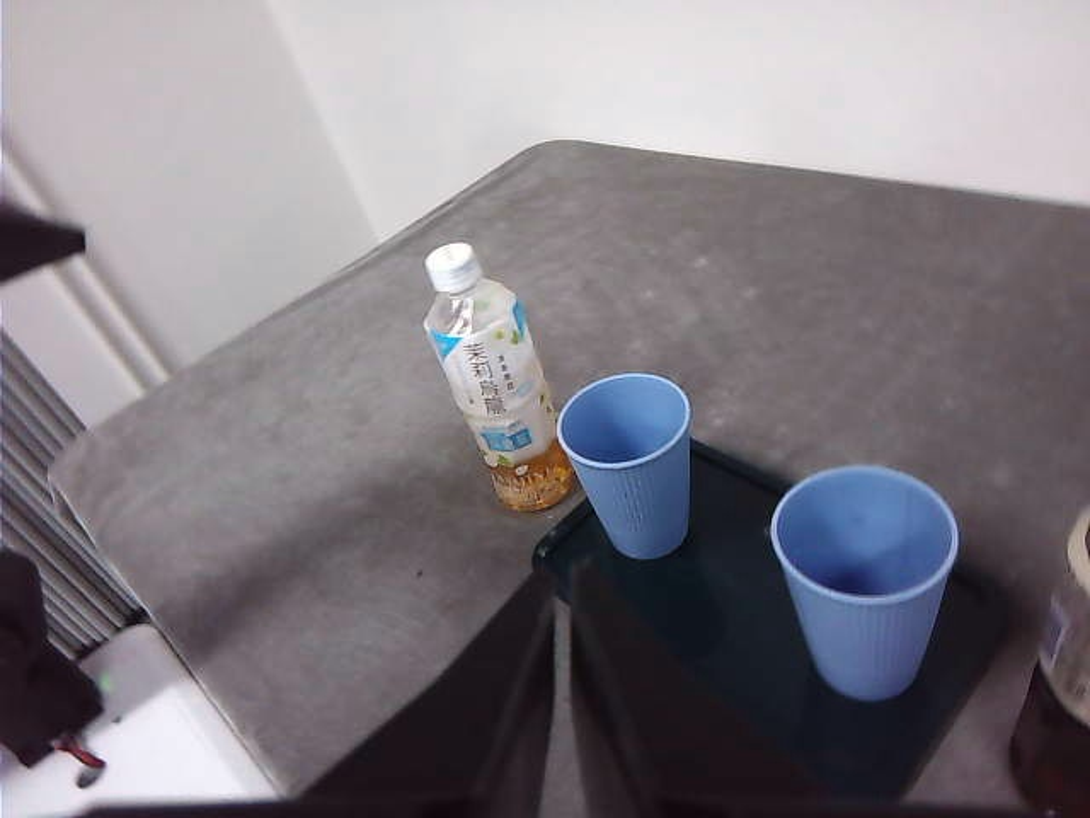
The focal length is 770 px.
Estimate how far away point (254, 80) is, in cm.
123.7
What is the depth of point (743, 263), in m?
0.752
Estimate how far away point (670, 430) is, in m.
0.493
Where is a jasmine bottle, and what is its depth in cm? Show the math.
Location: (494, 384)
Endpoints: (453, 394), (538, 358)
Span in pixels = √((538 - 453)² + (394 - 358)²) = 92 px
Physical span ≈ 6.2 cm
Depth = focal length × physical span / span in pixels = 770 × 6.2 / 92 = 51.9 cm
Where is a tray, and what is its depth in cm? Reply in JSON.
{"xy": [750, 680], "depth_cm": 44.0}
